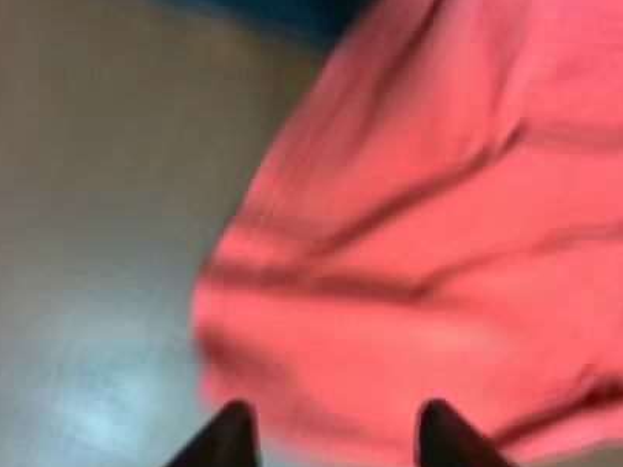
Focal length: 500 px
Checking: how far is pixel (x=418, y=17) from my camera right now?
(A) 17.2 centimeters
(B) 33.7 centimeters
B
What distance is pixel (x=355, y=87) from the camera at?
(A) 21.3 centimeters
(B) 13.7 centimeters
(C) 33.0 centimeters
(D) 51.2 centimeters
C
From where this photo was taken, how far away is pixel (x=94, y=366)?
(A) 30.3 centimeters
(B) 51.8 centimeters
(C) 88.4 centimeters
A
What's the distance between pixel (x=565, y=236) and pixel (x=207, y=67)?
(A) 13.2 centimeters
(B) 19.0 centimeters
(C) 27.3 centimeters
C
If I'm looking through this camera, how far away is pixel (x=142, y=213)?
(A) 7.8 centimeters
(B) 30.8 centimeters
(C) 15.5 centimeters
B
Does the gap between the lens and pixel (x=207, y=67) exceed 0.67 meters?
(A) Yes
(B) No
B
